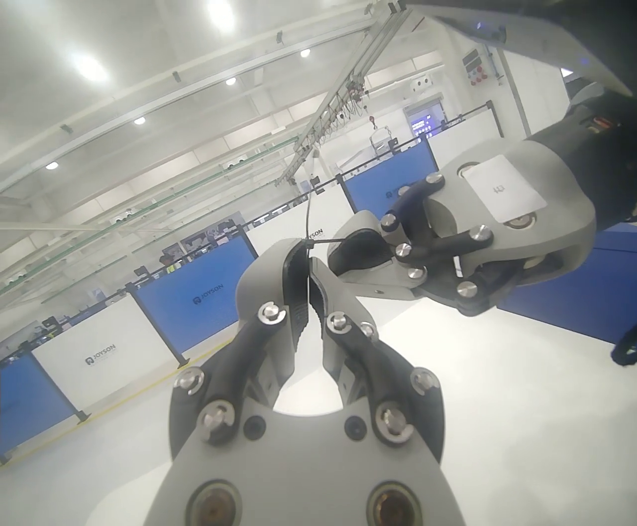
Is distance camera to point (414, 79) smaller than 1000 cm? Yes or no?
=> yes
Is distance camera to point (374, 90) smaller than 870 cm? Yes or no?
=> yes
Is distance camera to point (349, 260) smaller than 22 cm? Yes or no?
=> yes
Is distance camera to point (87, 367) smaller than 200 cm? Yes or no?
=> no
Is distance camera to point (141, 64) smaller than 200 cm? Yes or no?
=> no
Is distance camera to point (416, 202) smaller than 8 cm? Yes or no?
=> no
